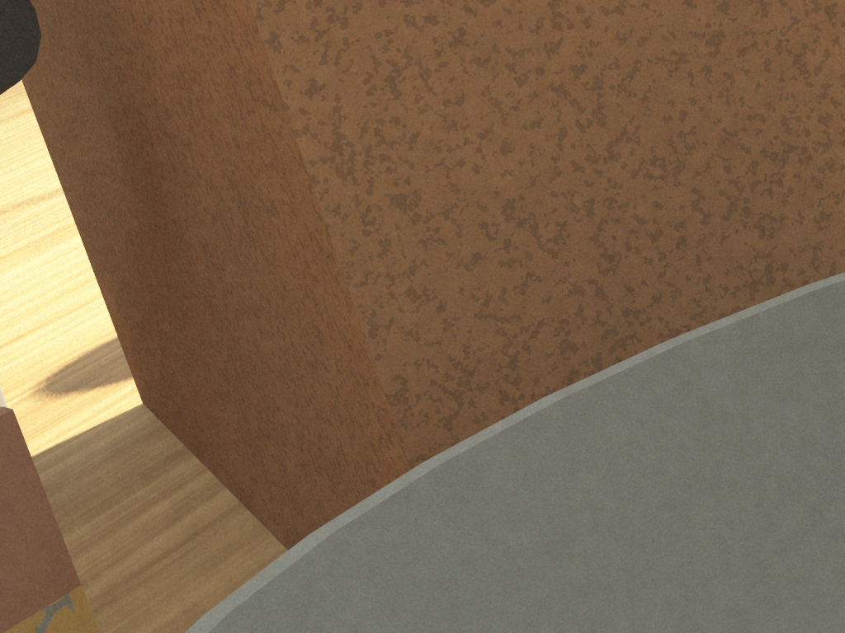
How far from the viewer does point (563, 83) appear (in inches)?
11.17

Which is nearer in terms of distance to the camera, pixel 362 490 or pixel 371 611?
pixel 371 611

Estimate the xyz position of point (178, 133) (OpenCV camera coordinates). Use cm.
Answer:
(-4.0, -3.0, 35.8)

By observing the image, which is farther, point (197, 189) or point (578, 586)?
point (197, 189)

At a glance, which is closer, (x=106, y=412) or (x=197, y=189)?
(x=197, y=189)

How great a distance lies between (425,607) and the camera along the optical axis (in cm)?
21.2

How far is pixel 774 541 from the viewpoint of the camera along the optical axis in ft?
0.753

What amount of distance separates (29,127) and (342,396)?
3.746 feet

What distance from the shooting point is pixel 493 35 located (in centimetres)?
28.0

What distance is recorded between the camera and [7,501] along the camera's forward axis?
0.306 metres

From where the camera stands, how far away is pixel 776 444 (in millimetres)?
232

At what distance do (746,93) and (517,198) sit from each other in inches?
1.38

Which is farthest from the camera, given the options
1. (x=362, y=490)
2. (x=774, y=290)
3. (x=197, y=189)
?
(x=197, y=189)

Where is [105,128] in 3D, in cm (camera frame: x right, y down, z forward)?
(-6.5, -3.8, 44.2)

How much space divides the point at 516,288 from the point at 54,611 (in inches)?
3.29

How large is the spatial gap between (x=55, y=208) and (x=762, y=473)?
2.631ft

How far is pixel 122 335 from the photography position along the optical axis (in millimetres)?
563

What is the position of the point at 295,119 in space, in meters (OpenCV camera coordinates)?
(-0.016, -0.025, 0.274)

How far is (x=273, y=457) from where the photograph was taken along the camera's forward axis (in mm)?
395

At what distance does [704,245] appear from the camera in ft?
0.960

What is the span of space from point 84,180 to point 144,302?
3.9cm

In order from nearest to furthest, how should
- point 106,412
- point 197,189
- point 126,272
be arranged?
point 197,189, point 126,272, point 106,412

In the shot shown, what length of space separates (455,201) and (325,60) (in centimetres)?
2.5
